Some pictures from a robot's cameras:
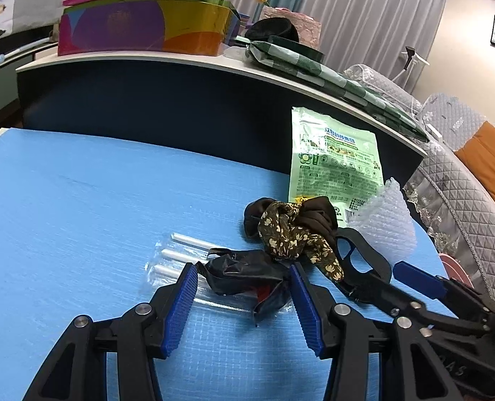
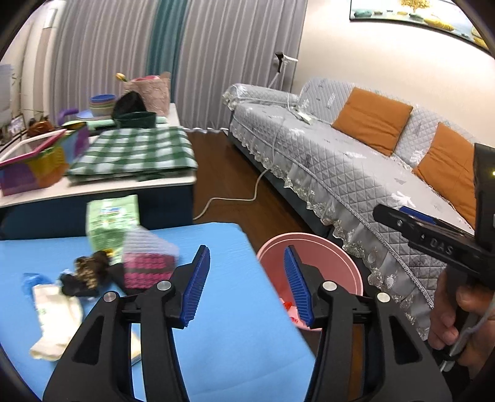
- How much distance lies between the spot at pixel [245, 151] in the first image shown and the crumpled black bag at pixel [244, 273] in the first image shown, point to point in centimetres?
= 15.5
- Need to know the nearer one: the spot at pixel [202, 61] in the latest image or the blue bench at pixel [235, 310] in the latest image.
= blue bench at pixel [235, 310] in the latest image
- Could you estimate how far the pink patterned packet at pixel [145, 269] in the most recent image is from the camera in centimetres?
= 22.6
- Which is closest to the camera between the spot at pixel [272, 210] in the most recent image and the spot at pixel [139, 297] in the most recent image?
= spot at pixel [139, 297] in the most recent image
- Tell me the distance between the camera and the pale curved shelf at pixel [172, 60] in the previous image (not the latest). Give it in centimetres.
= 16.8
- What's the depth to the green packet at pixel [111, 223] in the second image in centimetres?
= 24.4
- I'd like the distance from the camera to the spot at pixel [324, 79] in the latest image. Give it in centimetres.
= 140.0
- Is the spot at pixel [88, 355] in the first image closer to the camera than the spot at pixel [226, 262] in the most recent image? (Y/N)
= Y.
